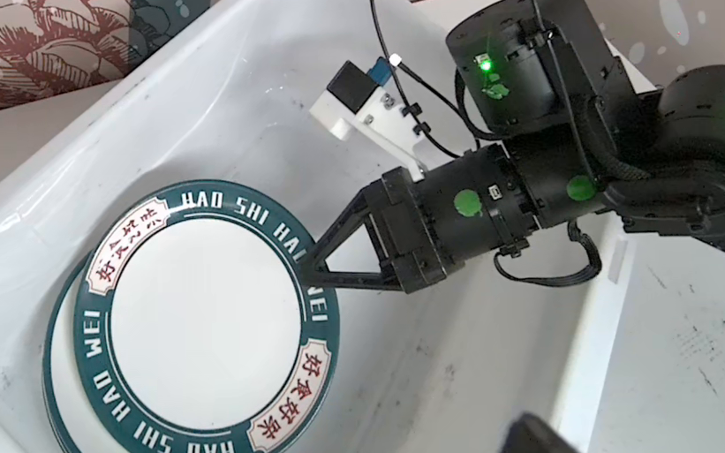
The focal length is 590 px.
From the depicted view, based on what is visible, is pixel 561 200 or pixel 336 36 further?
pixel 336 36

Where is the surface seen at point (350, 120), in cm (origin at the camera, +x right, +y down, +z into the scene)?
(-1.1, -6.9, 41.7)

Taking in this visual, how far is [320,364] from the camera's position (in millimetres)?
445

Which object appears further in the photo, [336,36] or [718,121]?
[336,36]

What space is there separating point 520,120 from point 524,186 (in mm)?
42

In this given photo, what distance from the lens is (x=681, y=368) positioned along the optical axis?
0.624 m

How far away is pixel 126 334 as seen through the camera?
399 mm

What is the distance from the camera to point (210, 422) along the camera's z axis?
0.405 m

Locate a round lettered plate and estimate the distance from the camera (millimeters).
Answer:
[202, 320], 424 millimeters

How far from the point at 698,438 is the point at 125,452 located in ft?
1.501

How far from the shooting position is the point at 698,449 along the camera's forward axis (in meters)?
0.591

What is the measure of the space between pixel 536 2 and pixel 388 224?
145mm

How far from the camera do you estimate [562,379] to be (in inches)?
15.21

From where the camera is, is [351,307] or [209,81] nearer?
[209,81]

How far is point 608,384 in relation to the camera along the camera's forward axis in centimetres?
58.8

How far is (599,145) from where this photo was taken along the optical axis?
351mm

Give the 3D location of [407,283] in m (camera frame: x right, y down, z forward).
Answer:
(0.022, 0.029, 0.391)

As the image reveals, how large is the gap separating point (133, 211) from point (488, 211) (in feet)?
0.782
